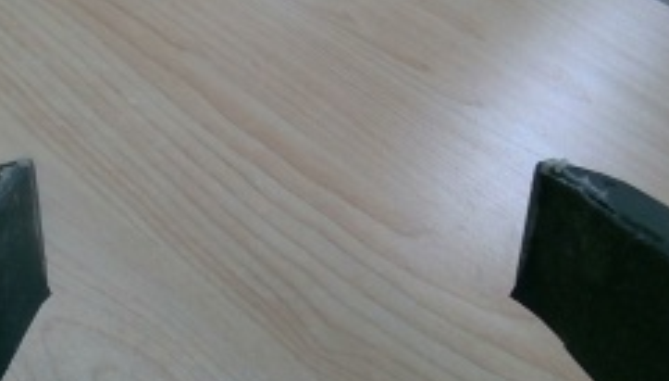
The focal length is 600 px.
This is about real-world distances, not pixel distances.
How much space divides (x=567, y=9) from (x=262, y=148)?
0.847 ft

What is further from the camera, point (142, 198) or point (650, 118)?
point (650, 118)

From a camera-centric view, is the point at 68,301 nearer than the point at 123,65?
Yes

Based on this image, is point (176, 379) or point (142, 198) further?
point (142, 198)

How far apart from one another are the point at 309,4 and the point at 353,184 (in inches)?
4.78

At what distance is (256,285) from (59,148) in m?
0.087

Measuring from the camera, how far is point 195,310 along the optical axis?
187 millimetres

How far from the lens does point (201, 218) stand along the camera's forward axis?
209 mm

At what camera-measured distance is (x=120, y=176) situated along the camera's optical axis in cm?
20.9

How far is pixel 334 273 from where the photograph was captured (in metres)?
0.215

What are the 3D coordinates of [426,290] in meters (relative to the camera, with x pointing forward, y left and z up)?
(0.224, -0.032, -0.036)

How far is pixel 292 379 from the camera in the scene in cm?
18.5

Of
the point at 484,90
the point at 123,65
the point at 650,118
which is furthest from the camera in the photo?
the point at 650,118

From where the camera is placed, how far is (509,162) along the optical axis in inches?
11.29

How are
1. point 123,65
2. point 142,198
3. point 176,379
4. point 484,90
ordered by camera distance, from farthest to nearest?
point 484,90 > point 123,65 > point 142,198 > point 176,379

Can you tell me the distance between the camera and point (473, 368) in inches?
8.28

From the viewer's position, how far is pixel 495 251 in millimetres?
248

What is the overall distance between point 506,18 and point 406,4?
0.216 ft

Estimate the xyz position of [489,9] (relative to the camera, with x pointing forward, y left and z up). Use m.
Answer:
(0.373, -0.091, 0.108)

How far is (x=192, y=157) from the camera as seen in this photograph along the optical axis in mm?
225

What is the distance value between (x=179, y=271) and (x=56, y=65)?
106 millimetres

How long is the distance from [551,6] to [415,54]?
132mm

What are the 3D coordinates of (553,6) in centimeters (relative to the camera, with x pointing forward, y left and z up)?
(39.9, -13.6, 11.6)
